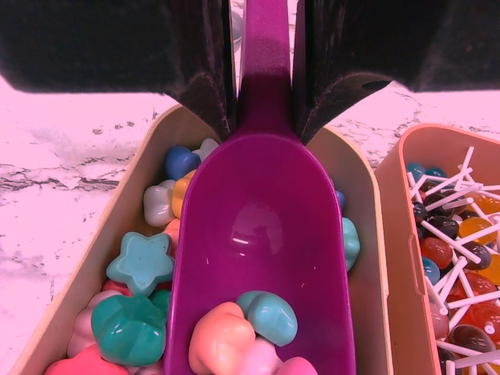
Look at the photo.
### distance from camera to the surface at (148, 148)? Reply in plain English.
Roughly 13.0 cm from the viewpoint.

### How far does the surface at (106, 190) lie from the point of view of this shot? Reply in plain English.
It's about 15.6 cm away.

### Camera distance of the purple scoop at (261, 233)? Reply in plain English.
The depth is 13.2 cm.

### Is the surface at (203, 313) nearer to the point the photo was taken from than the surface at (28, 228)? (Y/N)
Y

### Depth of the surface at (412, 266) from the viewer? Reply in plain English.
11.6 cm.

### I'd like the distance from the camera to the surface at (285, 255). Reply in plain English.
It's about 12.8 cm away.

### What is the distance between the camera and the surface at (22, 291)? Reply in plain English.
Maybe 12.1 cm.

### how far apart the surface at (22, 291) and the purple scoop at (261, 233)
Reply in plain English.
9.9 cm or so.

